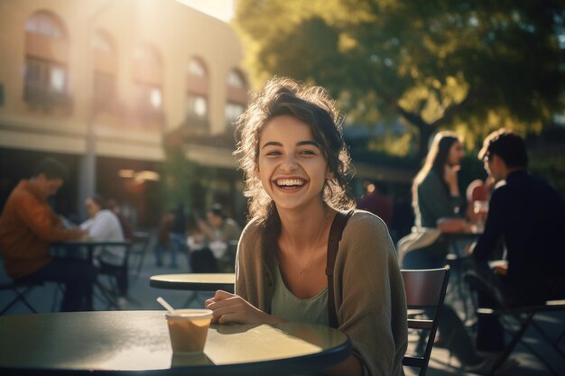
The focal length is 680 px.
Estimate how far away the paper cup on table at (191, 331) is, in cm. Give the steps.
Endpoints: (165, 316), (212, 316)
Physical size ≈ 11.8 cm
Size in pixels = 212 − 165 = 47 px
Distance from the camera = focal length × physical size / size in pixels = 680 × 11.8 / 47 = 170.7 cm
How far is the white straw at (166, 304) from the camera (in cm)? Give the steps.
Endpoints: (157, 297), (173, 312)
Physical size ≈ 6.8 cm
Size in pixels = √((173 − 157)² + (312 − 297)²) = 22 px
Distance from the camera = focal length × physical size / size in pixels = 680 × 6.8 / 22 = 210.2 cm
